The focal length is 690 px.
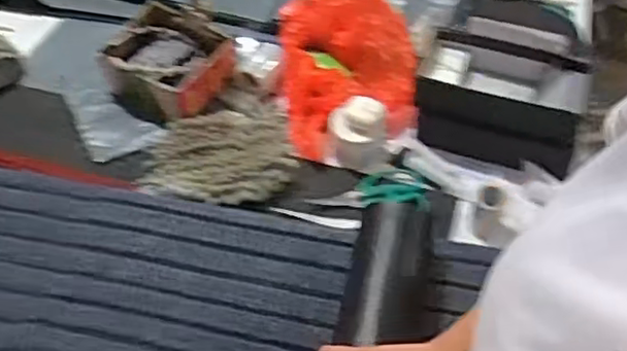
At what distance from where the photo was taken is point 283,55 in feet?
3.276

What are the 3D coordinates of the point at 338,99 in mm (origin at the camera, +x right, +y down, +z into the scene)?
(34, -103, 914)

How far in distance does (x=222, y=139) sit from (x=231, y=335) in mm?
299

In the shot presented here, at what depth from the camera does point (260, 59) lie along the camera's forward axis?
0.997 meters

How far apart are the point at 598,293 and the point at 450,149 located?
2.129 feet

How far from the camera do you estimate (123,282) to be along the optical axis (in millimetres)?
754

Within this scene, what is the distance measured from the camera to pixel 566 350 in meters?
0.285

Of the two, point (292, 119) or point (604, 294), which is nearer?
point (604, 294)

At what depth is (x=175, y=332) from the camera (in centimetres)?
71.6

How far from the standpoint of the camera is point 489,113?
86.6 cm

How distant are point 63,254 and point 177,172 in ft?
0.549

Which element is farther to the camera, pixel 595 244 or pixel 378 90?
pixel 378 90

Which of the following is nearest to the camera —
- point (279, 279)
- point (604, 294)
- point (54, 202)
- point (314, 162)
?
point (604, 294)

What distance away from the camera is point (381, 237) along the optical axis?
71.1 cm

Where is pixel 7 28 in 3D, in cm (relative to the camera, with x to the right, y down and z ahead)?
(-48.3, -23.4, 108.8)

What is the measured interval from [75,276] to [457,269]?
411 millimetres

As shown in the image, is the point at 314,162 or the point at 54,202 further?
the point at 314,162

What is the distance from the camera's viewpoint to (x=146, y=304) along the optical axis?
736 millimetres

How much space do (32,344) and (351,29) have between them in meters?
0.586

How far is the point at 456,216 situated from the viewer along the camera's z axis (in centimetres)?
87.6

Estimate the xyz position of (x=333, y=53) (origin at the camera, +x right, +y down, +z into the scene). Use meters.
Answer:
(0.030, -0.181, 1.000)

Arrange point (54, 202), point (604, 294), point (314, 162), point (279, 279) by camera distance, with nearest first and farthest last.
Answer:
point (604, 294), point (279, 279), point (54, 202), point (314, 162)

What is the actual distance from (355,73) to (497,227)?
0.298m
